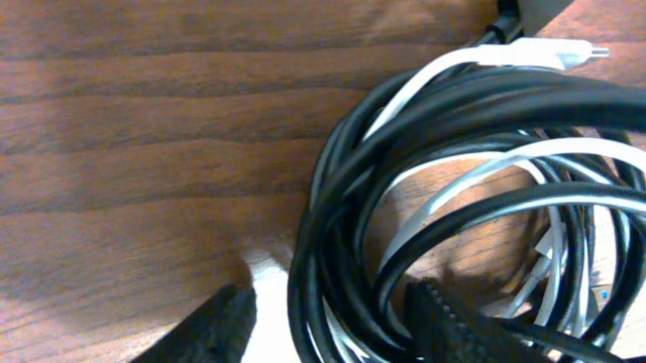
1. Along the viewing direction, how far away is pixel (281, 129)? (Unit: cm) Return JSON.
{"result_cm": 8.7}
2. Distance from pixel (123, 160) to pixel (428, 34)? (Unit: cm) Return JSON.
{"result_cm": 8.6}
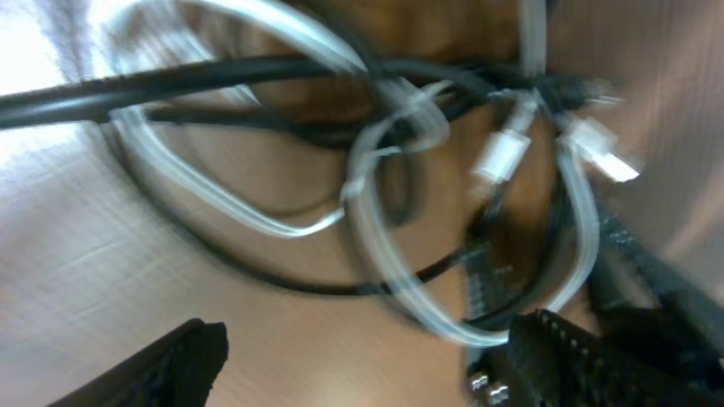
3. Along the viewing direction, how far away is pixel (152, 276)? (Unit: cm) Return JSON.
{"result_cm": 15.2}
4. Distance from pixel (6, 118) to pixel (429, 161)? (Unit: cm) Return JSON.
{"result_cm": 14.2}
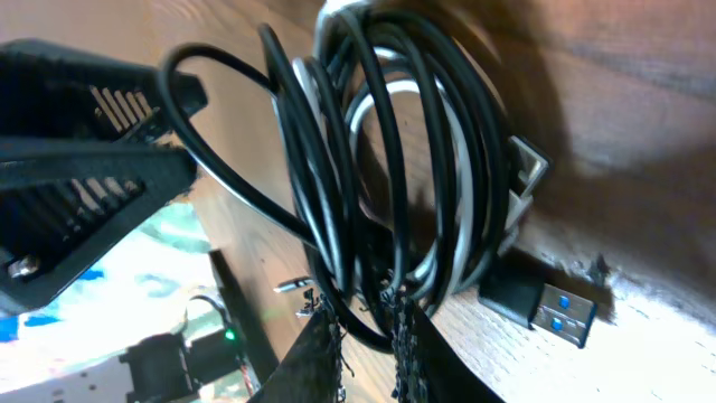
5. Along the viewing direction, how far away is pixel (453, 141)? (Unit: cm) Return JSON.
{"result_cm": 10.1}
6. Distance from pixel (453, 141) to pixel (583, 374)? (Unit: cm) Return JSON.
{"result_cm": 7.1}
